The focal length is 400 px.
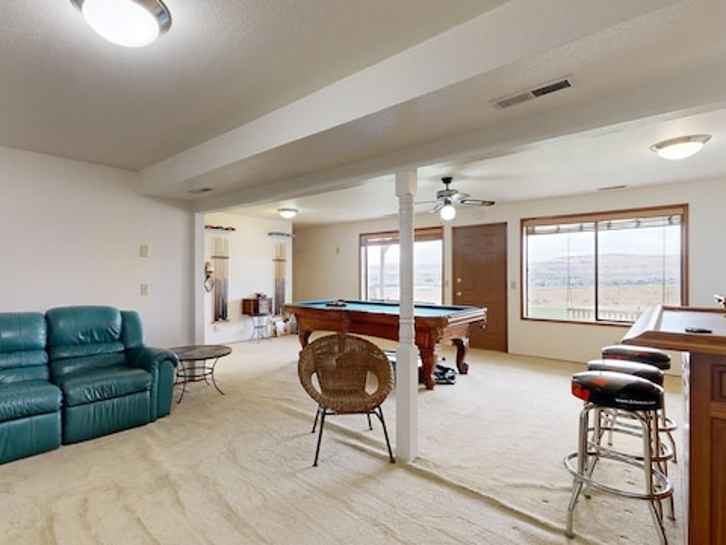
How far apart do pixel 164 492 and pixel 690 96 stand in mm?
3380

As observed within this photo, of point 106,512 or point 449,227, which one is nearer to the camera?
point 106,512

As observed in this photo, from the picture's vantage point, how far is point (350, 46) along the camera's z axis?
1.93 m

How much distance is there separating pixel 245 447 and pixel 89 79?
2594 millimetres

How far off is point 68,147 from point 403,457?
379 cm

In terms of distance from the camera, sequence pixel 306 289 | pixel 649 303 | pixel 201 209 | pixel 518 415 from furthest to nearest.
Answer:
1. pixel 306 289
2. pixel 649 303
3. pixel 201 209
4. pixel 518 415

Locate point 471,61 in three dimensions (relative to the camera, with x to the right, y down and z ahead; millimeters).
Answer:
(462, -927, 1802)

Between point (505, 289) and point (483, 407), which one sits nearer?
point (483, 407)

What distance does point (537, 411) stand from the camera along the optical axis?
3831 mm

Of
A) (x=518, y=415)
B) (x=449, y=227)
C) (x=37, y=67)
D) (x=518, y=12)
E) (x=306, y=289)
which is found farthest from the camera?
(x=306, y=289)

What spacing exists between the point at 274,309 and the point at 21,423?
5451mm

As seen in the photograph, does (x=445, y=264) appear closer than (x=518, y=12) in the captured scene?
No

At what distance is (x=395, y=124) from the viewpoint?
2.33 metres

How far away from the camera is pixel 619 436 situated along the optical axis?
3420mm

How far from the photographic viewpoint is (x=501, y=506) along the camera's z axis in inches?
88.6

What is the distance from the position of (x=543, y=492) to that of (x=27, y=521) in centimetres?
280

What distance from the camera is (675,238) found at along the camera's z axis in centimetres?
544

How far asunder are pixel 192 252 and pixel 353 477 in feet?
10.9

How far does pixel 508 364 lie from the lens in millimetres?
5733

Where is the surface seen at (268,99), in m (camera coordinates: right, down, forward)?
(-0.61, -1.10, 2.46)

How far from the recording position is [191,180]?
3552mm

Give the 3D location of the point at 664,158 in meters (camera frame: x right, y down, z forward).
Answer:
(2.64, -1.01, 3.83)

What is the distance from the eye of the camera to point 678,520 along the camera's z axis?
7.37ft
